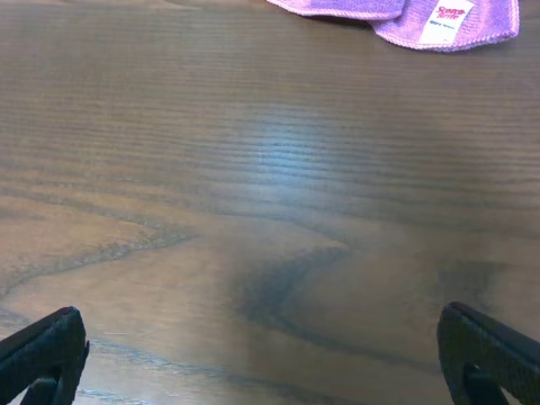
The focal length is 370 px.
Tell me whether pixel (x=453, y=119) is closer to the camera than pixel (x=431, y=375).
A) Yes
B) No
B
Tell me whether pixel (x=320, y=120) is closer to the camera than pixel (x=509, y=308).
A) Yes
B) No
B
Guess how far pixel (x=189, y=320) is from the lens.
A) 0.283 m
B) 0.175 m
B
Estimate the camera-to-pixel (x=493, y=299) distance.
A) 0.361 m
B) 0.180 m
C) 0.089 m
B
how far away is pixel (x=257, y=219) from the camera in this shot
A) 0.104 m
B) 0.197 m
B
